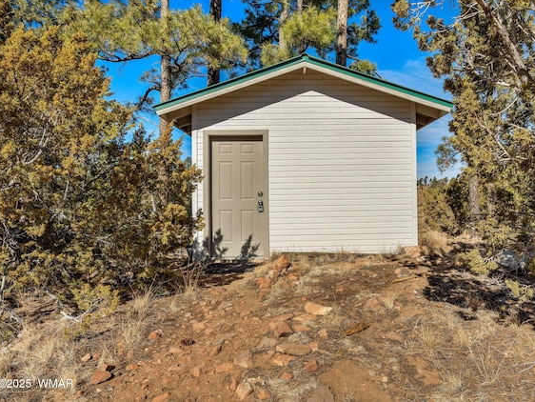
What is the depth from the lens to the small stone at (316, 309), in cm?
373.5
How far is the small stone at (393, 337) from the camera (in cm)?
318.6
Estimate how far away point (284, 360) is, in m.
2.836
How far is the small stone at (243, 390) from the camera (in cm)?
246.5
